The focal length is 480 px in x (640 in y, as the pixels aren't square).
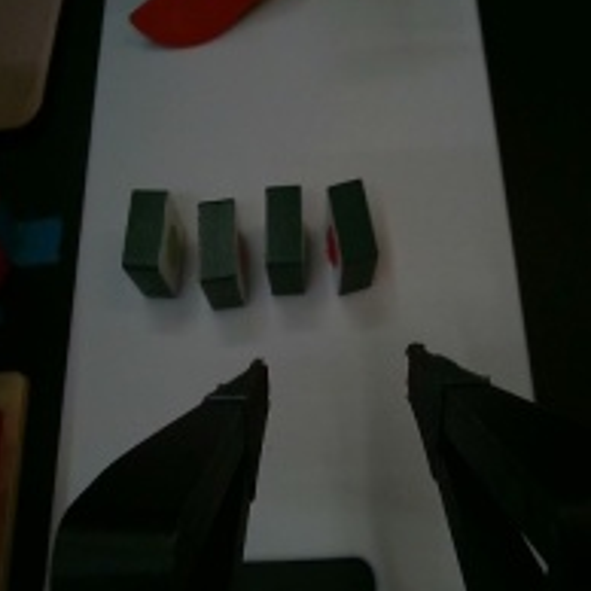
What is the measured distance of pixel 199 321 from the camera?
28.1 cm

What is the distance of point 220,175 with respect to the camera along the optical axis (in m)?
0.304

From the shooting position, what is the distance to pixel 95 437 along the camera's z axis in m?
0.266

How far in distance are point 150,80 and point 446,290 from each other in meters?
0.218

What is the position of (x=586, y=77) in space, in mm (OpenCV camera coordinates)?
(199, -112, 318)

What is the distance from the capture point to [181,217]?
29.7 cm

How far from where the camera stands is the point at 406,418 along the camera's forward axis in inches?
10.45

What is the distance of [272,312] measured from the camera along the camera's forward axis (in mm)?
282

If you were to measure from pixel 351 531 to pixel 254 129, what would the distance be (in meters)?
0.194

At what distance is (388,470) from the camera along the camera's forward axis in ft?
0.849

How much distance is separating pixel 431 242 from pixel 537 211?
7.1cm

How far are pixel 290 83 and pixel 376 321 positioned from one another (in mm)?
134

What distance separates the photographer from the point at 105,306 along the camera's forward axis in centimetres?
28.5

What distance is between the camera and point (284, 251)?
0.250 m

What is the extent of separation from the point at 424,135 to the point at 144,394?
0.692 feet

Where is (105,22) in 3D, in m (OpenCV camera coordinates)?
(-0.132, -0.142, 0.335)

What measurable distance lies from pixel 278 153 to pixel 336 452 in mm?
144

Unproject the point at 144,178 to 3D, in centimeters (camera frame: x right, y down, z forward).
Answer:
(-9.5, -5.6, 30.5)
